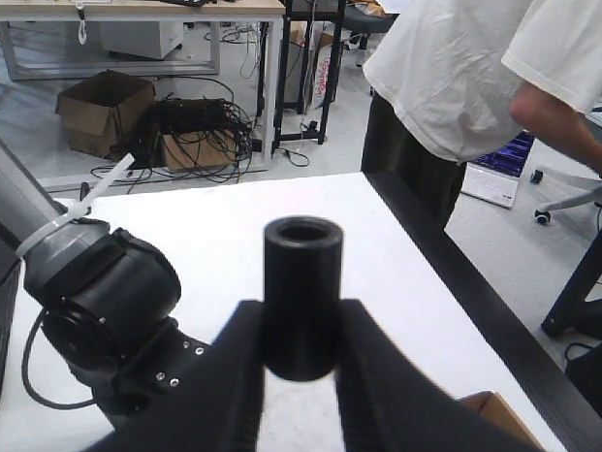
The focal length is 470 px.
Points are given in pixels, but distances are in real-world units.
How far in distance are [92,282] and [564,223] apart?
2218 mm

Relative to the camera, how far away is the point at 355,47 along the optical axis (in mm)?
3013

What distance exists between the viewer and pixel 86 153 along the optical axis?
215.0cm

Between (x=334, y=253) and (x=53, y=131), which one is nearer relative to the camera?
(x=334, y=253)

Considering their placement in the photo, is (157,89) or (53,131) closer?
(53,131)

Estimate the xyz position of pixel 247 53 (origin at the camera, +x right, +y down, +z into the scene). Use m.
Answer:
(-0.371, -1.196, 3.263)

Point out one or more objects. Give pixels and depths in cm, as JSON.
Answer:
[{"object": "light-topped table", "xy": [136, 6], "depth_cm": 157.0}, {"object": "open carton", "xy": [101, 108], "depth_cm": 195.8}, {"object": "white bench", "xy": [213, 214], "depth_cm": 79.8}]

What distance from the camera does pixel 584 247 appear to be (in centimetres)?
200.5

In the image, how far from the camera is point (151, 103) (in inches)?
85.88

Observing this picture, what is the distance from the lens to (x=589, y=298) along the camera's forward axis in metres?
1.759

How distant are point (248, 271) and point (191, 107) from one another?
1.604m

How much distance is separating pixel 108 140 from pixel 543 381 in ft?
6.316

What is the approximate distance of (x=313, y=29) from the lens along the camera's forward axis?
7.979 feet

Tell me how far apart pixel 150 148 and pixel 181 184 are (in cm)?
20.3

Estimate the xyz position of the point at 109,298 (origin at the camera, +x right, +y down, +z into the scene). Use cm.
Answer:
(-12.9, 4.8, 32.4)

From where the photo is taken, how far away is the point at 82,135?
208.2 centimetres

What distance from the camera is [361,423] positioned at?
0.089 metres
